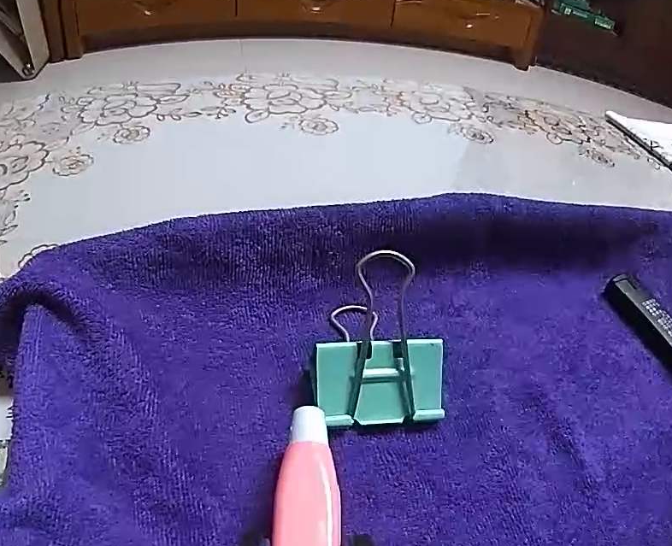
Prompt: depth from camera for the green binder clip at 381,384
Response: ~6.2 inches

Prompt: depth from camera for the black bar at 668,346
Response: ~7.9 inches

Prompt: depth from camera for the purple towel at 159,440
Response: ~5.5 inches

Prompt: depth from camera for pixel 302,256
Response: ~7.5 inches

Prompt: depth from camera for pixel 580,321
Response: ~8.4 inches

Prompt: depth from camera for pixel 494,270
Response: ~8.7 inches

